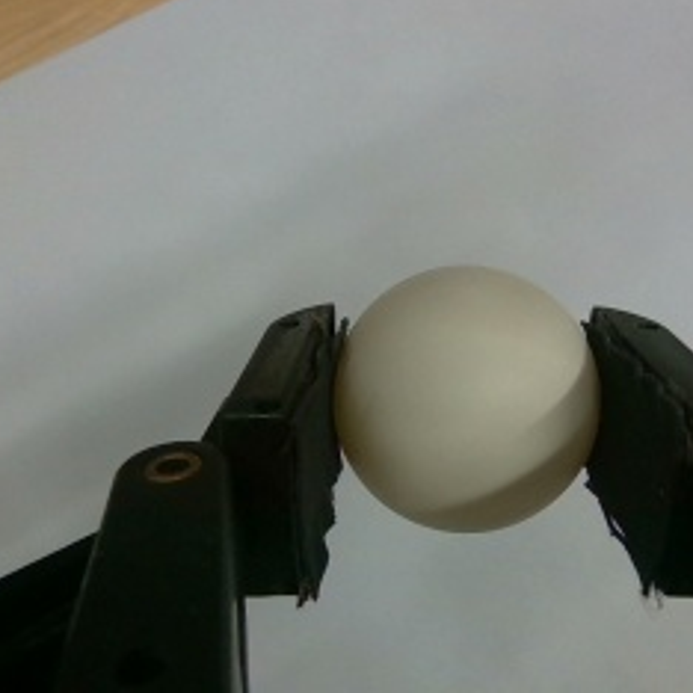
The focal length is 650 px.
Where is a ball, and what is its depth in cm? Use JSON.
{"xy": [466, 389], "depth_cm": 8.4}
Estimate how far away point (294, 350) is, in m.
0.09
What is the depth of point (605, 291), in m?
0.24
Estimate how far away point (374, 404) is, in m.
0.09
